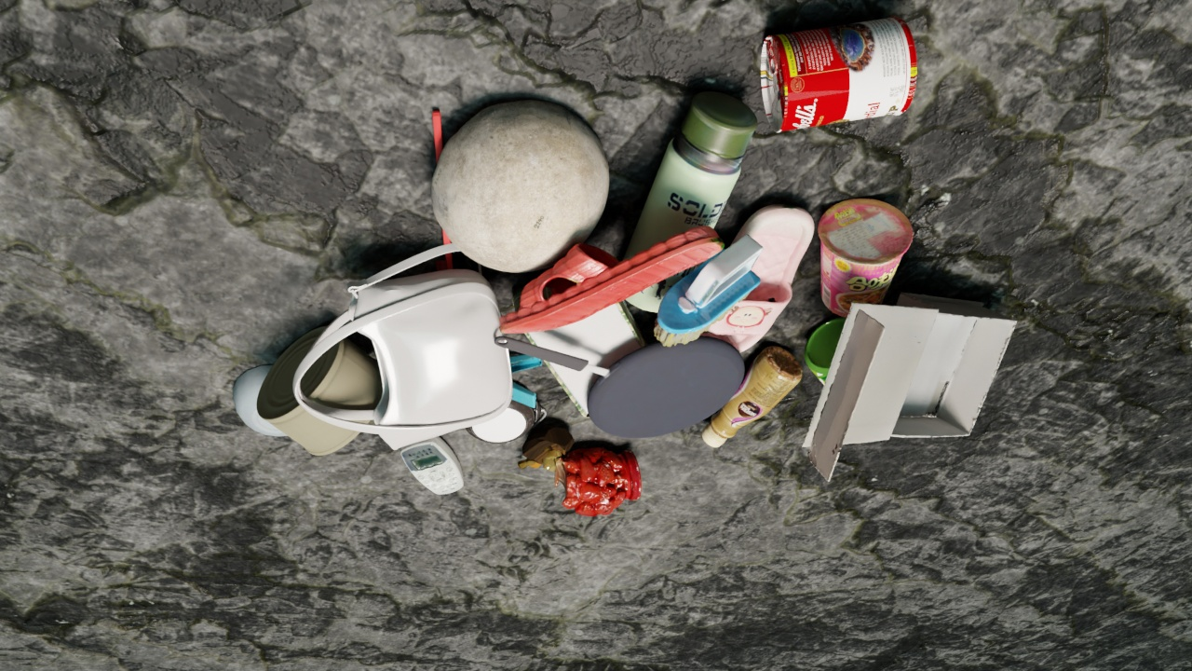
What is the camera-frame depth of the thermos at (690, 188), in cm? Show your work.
Edges: (734, 96), (634, 306)
Physical size across the view ≈ 23.6 cm
Size in pixels = √((734 − 634)² + (306 − 96)²) = 233 px
Focal length ≈ 850 px
Distance from the camera = focal length × physical size ÷ size in pixels = 850 × 23.6 ÷ 233 = 86.1 cm
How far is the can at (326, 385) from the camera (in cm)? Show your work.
Edges: (355, 344), (287, 436)
Physical size across the view ≈ 12.8 cm
Size in pixels = √((355 − 287)² + (436 − 344)²) = 114 px
Distance from the camera = focal length × physical size ÷ size in pixels = 850 × 12.8 ÷ 114 = 95.4 cm
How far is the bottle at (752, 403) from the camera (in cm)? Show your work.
Edges: (792, 354), (705, 443)
Physical size across the view ≈ 16.2 cm
Size in pixels = √((792 − 705)² + (443 − 354)²) = 124 px
Distance from the camera = focal length × physical size ÷ size in pixels = 850 × 16.2 ÷ 124 = 111.0 cm
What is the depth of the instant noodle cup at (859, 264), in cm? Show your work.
Edges: (844, 200), (844, 317)
Physical size across the view ≈ 13.0 cm
Size in pixels = 317 − 200 = 117 px
Distance from the camera = focal length × physical size ÷ size in pixels = 850 × 13.0 ÷ 117 = 94.4 cm
